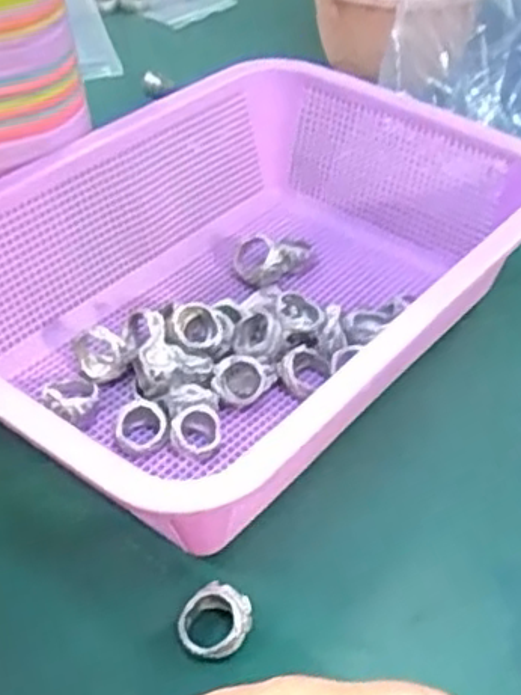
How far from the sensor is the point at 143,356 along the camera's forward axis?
0.42 m

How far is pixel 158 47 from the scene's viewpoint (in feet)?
2.61

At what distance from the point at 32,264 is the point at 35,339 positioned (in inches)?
1.55

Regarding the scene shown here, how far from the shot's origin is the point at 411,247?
1.706 ft

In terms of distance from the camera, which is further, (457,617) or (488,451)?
(488,451)

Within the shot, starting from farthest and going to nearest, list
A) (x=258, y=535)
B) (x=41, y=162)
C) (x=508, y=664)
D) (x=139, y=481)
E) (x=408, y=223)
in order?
(x=408, y=223) > (x=41, y=162) > (x=258, y=535) > (x=508, y=664) > (x=139, y=481)

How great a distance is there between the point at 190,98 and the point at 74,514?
0.25m

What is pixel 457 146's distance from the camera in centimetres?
48.9

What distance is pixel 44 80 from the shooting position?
439mm

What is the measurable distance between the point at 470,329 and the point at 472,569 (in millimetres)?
158

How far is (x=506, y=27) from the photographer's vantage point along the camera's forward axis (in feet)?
2.00

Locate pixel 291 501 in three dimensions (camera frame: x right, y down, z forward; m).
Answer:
(0.014, 0.069, 0.387)

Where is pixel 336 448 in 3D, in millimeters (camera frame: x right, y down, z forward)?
(36, 48, 410)

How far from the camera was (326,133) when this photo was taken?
54.2cm

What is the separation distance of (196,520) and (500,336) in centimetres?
21.3

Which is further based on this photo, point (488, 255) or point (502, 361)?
point (502, 361)

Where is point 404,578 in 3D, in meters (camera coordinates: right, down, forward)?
(0.061, 0.098, 0.362)

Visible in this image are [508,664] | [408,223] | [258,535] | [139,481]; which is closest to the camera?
[139,481]

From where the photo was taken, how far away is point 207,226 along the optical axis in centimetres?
54.1

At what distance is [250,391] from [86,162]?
5.97 inches

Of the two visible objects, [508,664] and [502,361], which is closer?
[508,664]

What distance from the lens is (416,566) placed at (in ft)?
1.20

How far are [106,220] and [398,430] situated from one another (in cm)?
20.1
